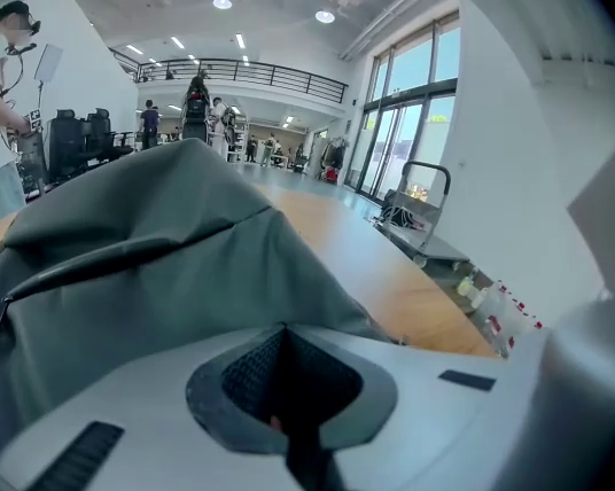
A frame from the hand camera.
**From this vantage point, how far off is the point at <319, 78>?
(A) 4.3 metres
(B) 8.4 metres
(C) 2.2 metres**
A

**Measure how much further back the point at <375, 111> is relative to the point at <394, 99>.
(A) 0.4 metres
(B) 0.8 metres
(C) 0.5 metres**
B

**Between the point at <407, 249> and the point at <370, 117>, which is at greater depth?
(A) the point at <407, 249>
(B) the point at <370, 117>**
B

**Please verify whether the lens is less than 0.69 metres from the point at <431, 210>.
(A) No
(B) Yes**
A

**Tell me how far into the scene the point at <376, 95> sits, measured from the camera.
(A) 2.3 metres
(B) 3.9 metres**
B

